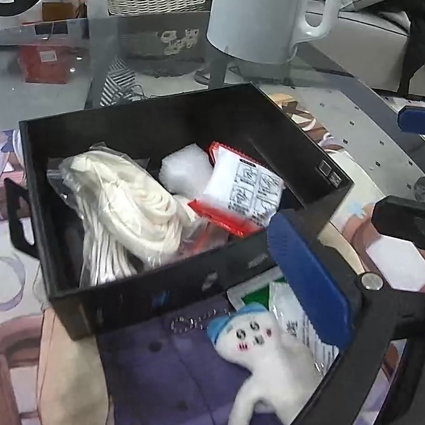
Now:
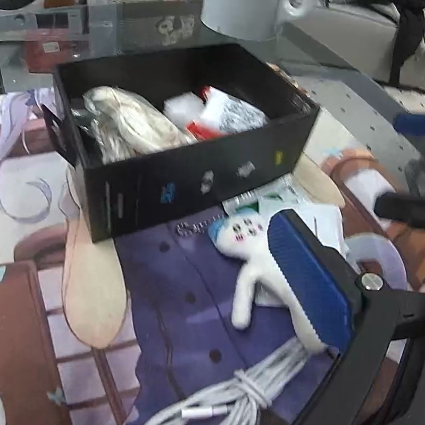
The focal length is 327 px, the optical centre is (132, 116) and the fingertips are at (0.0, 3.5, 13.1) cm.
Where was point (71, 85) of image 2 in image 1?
[46, 144]
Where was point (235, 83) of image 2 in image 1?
[248, 135]
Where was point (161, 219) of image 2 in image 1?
[154, 315]
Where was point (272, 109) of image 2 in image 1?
[293, 175]
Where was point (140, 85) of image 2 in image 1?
[130, 141]
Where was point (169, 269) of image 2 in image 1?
[159, 373]
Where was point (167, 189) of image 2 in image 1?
[159, 295]
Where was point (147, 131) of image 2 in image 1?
[135, 220]
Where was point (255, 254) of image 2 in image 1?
[260, 367]
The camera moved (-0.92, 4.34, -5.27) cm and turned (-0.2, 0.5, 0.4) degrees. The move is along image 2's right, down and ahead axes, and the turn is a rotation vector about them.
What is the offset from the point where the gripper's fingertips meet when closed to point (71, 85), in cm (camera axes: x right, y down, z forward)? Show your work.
Same point in image 1: (46, 144)
Lens distortion: small
Corrected for the turn = (46, 144) rotated by (0.2, -0.5, -0.4) degrees = (43, 144)
Disparity in y = 144 - 85 = 59 px
Pixels from centre = 144 - 116 = 28 px
Depth = (focal length × move down - pixels from centre × move ahead) / disparity = (327 × 4.34 - 28 × (-5.27)) / 59 = (1419.18 - (-147.56)) / 59 = 1566.74 / 59 = 26.6 cm
Right of the camera = (x - centre x) × depth / focal length = (71 - 132) × 26.6 / 327 = -5.0 cm
Down from the camera = (y - centre y) × depth / focal length = (85 - 116) × 26.6 / 327 = -2.5 cm
From the fingertips = (right, down, depth) - fingertips = (-5.0, -2.5, 26.6) - (0.0, 3.5, 13.1) = (-5.0, -6.0, 13.5) cm
Would the fingertips close on that exact spot? no
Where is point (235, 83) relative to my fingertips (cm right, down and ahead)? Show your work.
Same point in image 1: (248, 135)
Lens distortion: small
Corrected for the turn = (248, 135) rotated by (0.2, -0.5, -0.4) degrees = (245, 133)
Disparity in y = 133 - 83 = 50 px
Pixels from centre = 133 - 116 = 17 px
Depth = (focal length × move down - pixels from centre × move ahead) / disparity = (327 × 4.34 - 17 × (-5.27)) / 50 = (1419.18 - (-89.59)) / 50 = 1508.77 / 50 = 30.2 cm
Right of the camera ≈ 9.9 cm
Down from the camera ≈ -3.2 cm
From the fingertips = (right, down, depth) - fingertips = (9.9, -3.2, 30.2) - (0.0, 3.5, 13.1) = (9.9, -6.7, 17.1) cm
Would the fingertips close on that exact spot? no
